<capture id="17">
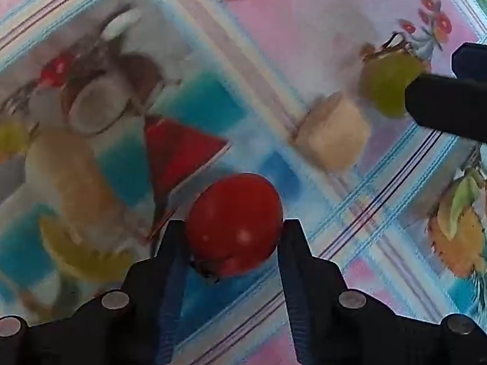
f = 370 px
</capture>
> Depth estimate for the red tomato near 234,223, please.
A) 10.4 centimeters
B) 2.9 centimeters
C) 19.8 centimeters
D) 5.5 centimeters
A
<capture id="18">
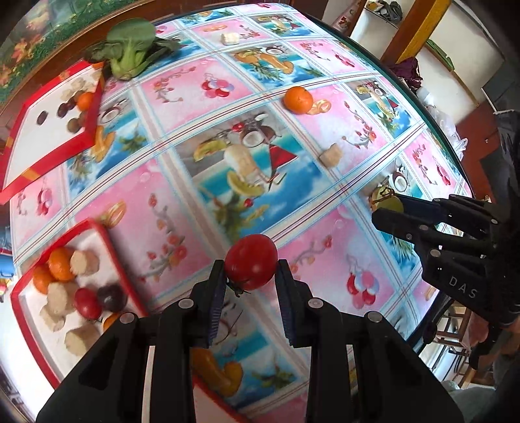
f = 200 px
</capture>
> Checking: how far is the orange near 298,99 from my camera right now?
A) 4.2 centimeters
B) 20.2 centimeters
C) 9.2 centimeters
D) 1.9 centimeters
B
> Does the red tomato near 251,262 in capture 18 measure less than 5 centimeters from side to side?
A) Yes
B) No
A
